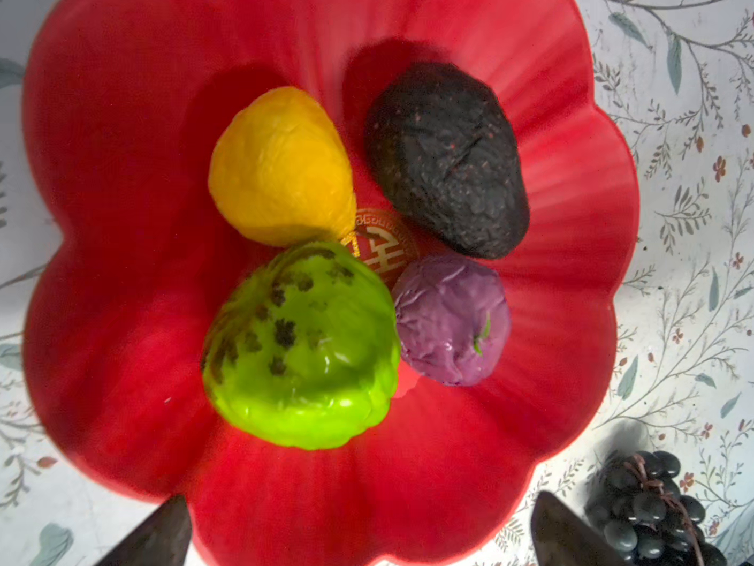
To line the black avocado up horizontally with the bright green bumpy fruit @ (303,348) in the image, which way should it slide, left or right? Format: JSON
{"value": "left"}
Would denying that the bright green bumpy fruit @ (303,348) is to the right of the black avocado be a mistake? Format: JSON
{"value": "no"}
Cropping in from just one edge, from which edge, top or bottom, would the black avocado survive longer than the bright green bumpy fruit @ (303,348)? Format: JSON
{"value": "bottom"}
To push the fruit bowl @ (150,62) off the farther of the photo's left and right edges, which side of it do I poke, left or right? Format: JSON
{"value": "left"}
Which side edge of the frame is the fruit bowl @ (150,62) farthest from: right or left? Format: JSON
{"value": "right"}
